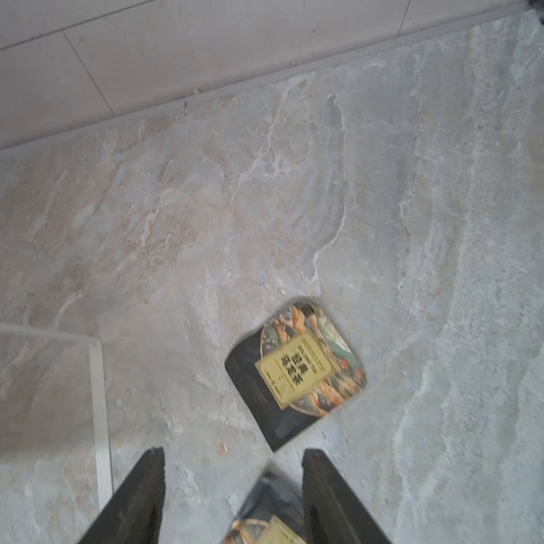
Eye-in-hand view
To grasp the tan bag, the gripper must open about 9.0 cm.
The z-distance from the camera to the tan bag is 24.3 cm.
